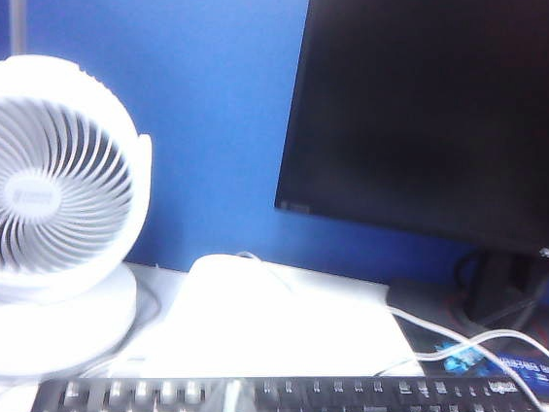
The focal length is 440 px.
How far is pixel (x=209, y=118) away from the keyboard at (x=394, y=411), in cm?
38.4
For my depth test, please say which of pixel (x=323, y=212) and the keyboard at (x=394, y=411) is the farther object.
pixel (x=323, y=212)
How far into the scene is pixel (x=209, y=118), counting from the camera, in cm?
55.6
